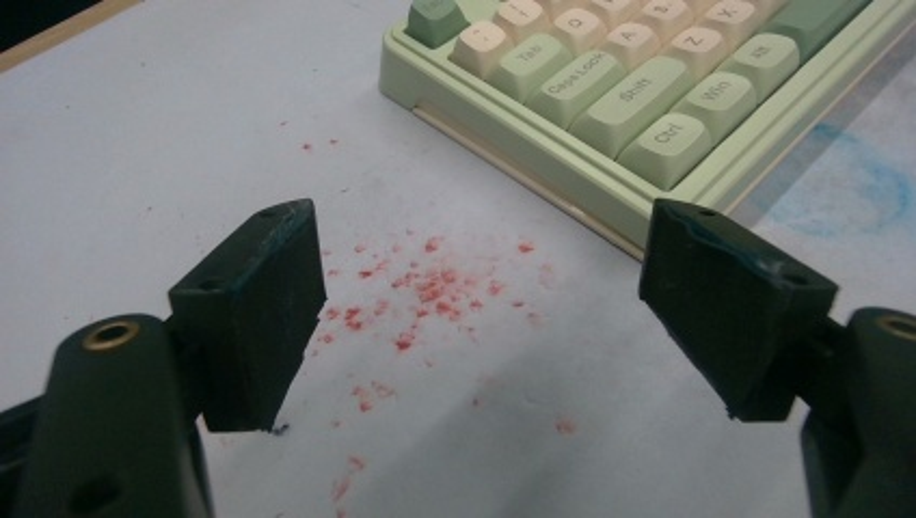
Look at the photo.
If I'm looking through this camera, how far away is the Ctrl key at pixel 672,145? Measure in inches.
5.2 inches
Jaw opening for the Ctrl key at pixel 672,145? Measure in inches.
0.6 inches
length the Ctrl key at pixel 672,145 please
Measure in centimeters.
2.3 centimeters
